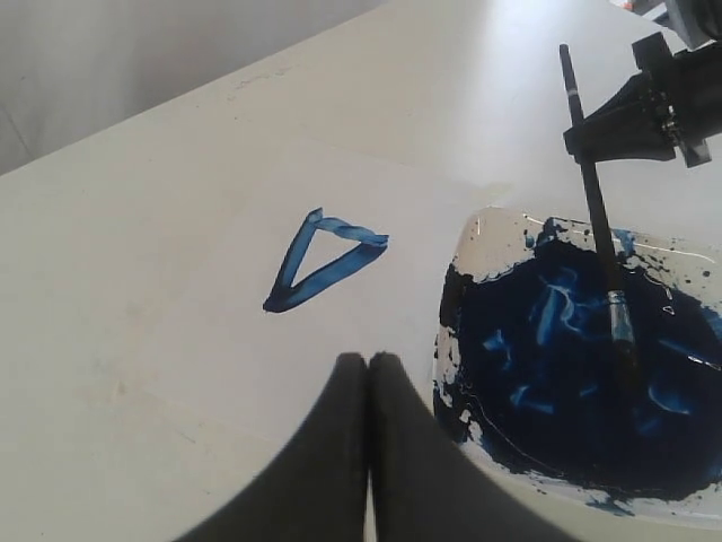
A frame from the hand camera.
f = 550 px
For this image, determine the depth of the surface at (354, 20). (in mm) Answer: 772 mm.
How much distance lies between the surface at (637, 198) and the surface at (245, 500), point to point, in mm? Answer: 555 mm.
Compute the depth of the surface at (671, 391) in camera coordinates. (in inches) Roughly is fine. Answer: 16 in.
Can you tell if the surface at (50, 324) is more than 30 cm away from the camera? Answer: Yes.
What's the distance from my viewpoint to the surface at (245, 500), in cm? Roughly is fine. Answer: 7 cm.
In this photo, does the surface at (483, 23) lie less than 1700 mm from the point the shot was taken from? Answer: Yes.
